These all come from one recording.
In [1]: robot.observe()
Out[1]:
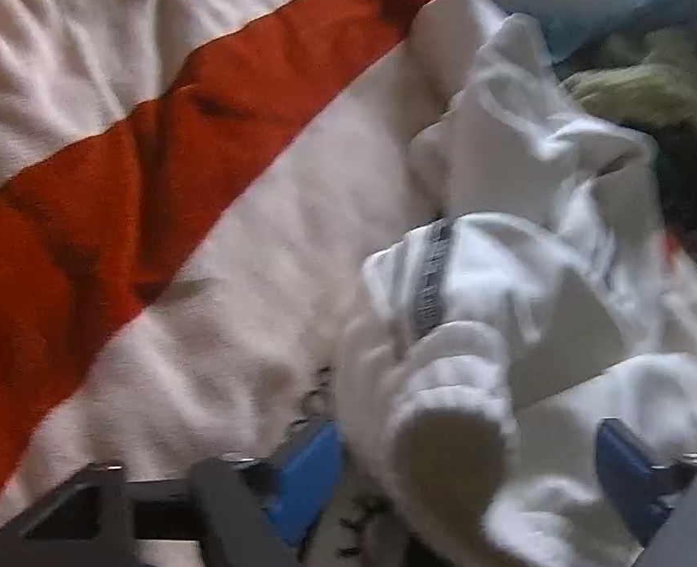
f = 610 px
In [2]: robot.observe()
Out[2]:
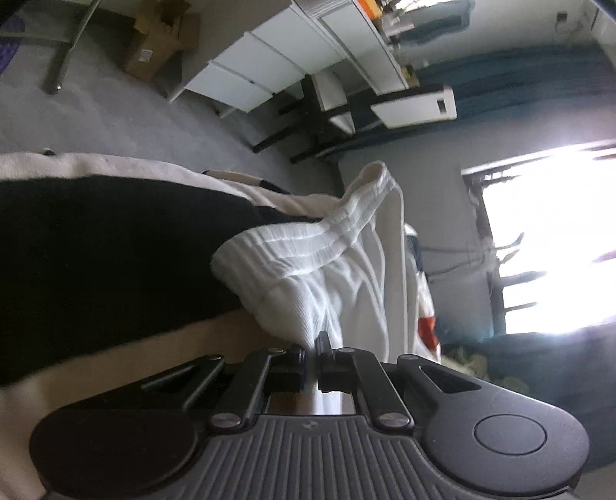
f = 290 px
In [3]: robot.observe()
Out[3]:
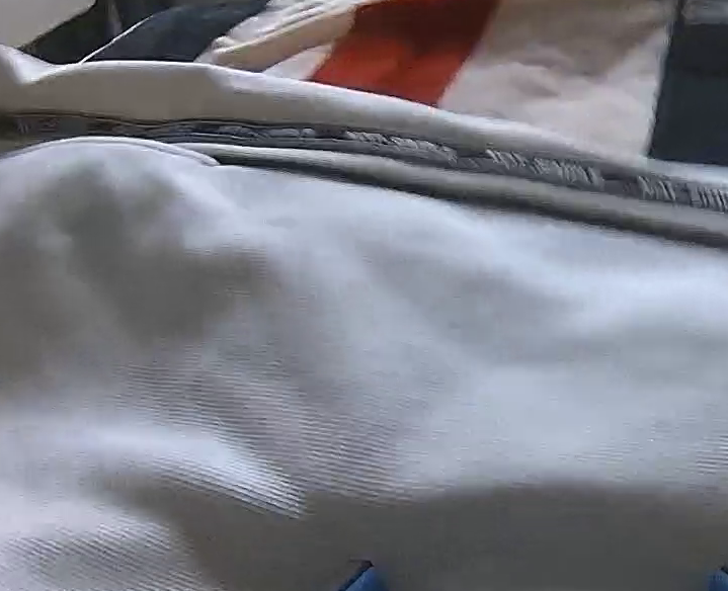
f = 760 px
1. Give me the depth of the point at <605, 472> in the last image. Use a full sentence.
The point at <605, 472> in the last image appears at a camera distance of 0.163 meters.
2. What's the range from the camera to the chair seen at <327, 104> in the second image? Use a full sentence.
The distance between the lens and the chair seen at <327, 104> in the second image is 1.159 meters.
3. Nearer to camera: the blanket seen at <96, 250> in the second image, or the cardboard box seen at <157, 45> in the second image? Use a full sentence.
Between the blanket seen at <96, 250> in the second image and the cardboard box seen at <157, 45> in the second image, the one more in the foreground is the blanket.
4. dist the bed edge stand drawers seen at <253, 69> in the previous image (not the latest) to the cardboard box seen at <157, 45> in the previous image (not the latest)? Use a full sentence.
The distance of the bed edge stand drawers seen at <253, 69> in the previous image (not the latest) from the cardboard box seen at <157, 45> in the previous image (not the latest) is about 0.395 meters.
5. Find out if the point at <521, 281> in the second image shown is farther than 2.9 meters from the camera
no
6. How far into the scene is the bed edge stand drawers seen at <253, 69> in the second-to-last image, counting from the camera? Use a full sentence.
Measured from the camera, the bed edge stand drawers seen at <253, 69> in the second-to-last image is 0.887 meters away.
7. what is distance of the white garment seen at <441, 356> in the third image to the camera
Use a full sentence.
Relative to the camera, the white garment seen at <441, 356> in the third image sits at a depth of 0.204 meters.
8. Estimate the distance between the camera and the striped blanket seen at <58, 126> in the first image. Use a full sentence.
Looking through the camera, the striped blanket seen at <58, 126> in the first image is about 0.250 meters away.
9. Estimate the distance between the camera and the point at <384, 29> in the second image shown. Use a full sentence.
Relative to the camera, the point at <384, 29> in the second image shown sits at a depth of 0.993 meters.
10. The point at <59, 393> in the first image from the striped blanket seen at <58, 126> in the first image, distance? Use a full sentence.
From the point at <59, 393> in the first image to the striped blanket seen at <58, 126> in the first image it is 0.124 meters.
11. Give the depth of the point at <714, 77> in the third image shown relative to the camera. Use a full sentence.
Looking through the camera, the point at <714, 77> in the third image shown is about 0.427 meters away.
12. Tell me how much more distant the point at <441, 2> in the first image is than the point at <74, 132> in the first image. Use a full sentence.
Seen from the camera, the point at <441, 2> in the first image lies further off than the point at <74, 132> in the first image by about 0.254 meters.
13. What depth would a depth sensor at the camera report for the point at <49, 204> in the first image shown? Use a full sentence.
The range from the camera to the point at <49, 204> in the first image shown is 0.232 meters.
